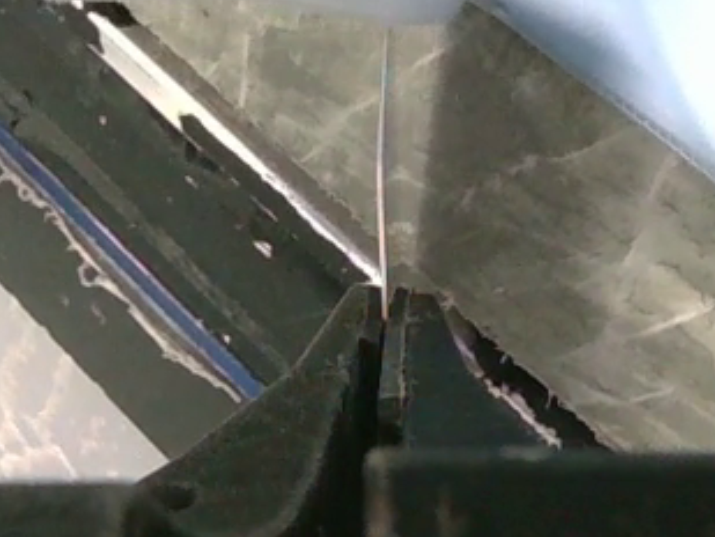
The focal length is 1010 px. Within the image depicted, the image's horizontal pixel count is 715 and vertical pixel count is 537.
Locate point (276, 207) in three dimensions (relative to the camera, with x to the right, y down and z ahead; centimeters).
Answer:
(-1.7, -1.3, 21.8)

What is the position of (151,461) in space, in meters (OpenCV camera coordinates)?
(-0.060, 0.056, 0.305)

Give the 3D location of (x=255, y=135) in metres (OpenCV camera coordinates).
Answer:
(-0.021, -0.028, 0.214)

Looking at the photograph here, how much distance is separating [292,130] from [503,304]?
0.056 m

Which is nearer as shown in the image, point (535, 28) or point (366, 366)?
point (366, 366)

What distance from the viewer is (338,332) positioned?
4.98 inches

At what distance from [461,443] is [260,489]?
19mm

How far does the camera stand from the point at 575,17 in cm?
14.0

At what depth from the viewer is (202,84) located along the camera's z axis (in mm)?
218

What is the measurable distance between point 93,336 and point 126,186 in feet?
0.184

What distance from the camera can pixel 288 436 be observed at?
9.2 centimetres

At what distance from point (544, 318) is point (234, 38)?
84mm

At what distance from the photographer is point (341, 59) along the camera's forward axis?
0.186 meters

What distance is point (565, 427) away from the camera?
0.192 meters

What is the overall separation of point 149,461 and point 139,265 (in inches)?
2.89

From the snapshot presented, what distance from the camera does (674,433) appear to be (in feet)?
0.578

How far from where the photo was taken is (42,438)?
0.354 meters

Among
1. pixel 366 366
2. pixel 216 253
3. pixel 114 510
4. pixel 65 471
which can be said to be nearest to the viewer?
pixel 114 510

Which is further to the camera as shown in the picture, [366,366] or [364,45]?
[364,45]

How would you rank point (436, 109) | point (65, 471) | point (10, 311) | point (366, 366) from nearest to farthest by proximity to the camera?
point (366, 366)
point (436, 109)
point (10, 311)
point (65, 471)

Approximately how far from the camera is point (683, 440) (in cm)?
17.5

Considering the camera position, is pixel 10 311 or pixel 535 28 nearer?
pixel 535 28

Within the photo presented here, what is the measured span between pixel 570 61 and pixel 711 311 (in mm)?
48
